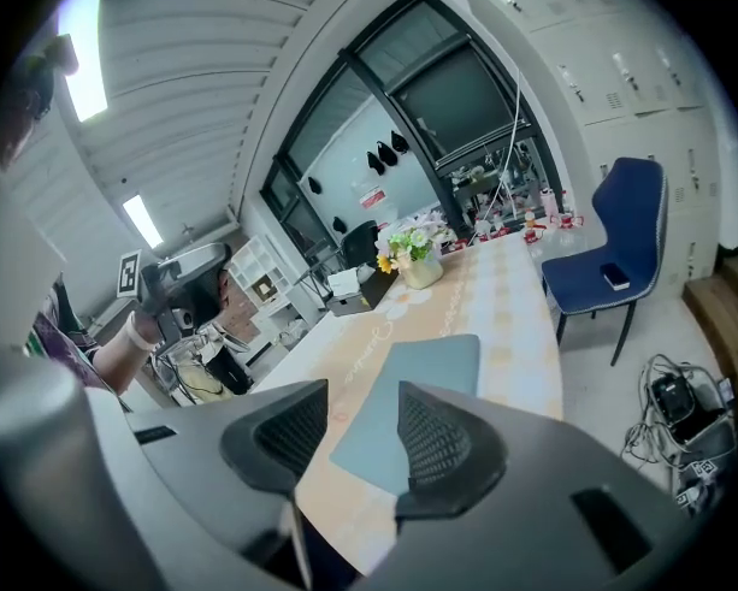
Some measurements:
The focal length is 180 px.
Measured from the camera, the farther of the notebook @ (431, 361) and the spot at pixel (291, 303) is the spot at pixel (291, 303).
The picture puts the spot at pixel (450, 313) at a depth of 34.2 cm.
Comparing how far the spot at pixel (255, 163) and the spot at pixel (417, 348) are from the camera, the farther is the spot at pixel (255, 163).
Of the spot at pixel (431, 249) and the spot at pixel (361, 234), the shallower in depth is the spot at pixel (431, 249).
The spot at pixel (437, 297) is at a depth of 41.4 cm.
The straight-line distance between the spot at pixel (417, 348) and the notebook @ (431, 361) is 4.3 cm.
